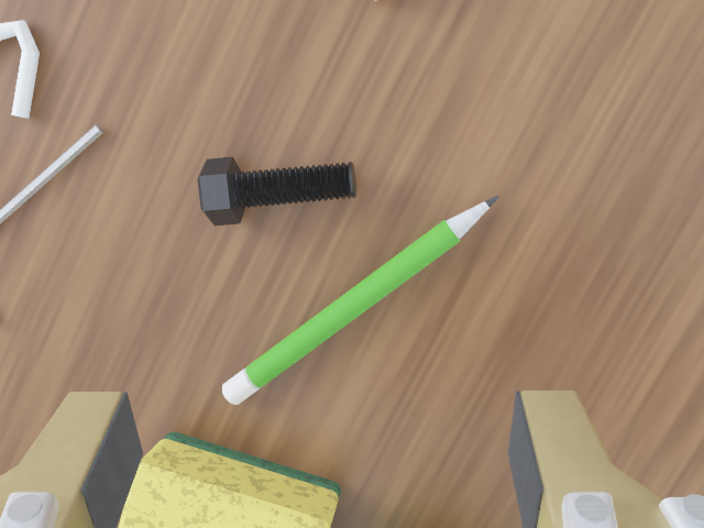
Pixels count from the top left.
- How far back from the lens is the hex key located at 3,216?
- 24.7 cm
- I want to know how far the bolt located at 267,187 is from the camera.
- 22.4 cm
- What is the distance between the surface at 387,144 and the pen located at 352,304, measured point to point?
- 5.3 cm
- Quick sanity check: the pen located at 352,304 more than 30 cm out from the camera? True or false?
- false
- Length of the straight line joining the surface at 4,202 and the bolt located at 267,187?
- 9.7 cm
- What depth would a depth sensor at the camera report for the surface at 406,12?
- 22.5 cm
